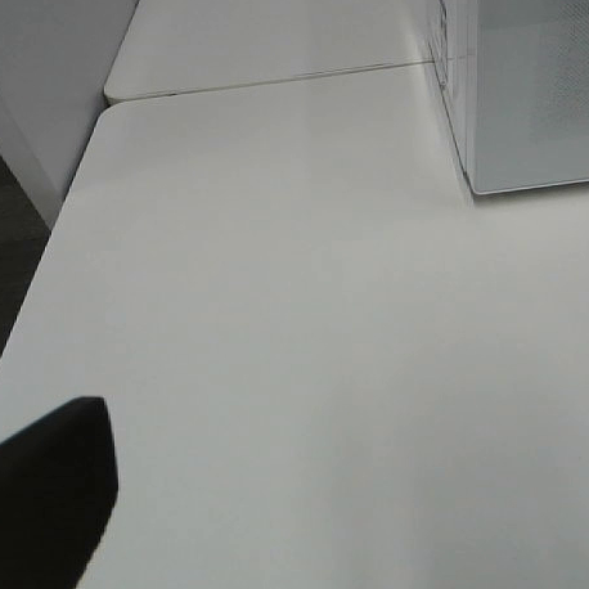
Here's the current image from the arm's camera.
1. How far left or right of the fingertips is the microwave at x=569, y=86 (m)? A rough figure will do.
0.14 metres right or so.
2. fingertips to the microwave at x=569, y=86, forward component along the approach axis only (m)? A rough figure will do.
0.36 metres or so.
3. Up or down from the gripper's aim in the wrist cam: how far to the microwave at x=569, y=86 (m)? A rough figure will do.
Jog 0.04 metres up.
